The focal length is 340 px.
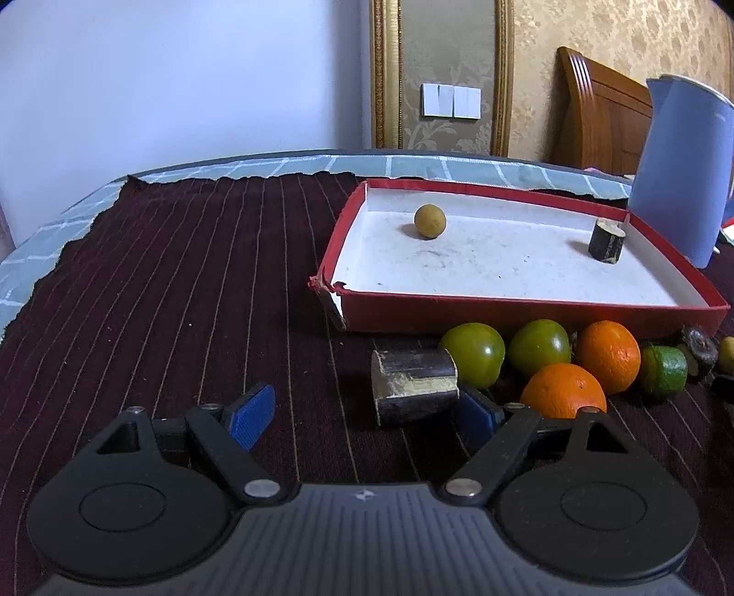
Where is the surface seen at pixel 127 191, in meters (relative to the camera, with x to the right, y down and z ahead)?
(-0.405, -0.195, 0.465)

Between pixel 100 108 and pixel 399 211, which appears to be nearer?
pixel 399 211

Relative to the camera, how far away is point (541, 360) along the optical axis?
15.4cm

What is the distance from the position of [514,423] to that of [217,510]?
7.6cm

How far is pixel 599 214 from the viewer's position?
12.29 inches

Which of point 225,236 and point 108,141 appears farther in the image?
point 108,141

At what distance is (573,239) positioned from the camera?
301mm

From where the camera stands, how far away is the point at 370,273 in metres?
0.247

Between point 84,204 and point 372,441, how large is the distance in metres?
0.716

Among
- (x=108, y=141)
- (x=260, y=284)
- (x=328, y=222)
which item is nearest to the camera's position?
(x=260, y=284)

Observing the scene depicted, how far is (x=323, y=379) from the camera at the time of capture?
175 mm

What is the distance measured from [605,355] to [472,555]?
0.151 meters

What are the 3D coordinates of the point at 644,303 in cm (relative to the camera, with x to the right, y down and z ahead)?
(23.6, -0.1, 21.6)

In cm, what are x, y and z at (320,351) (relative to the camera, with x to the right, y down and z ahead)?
(-2.4, 2.6, 19.1)

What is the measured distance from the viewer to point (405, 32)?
0.646 m

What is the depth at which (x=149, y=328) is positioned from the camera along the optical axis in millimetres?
203

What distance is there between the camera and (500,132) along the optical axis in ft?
2.764

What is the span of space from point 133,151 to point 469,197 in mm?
918

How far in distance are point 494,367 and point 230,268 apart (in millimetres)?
213

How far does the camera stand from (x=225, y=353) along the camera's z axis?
0.618 feet

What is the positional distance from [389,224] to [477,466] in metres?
0.270

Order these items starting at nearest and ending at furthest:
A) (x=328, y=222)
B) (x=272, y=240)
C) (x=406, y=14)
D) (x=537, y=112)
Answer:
(x=272, y=240), (x=328, y=222), (x=406, y=14), (x=537, y=112)

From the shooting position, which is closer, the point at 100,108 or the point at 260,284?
the point at 260,284
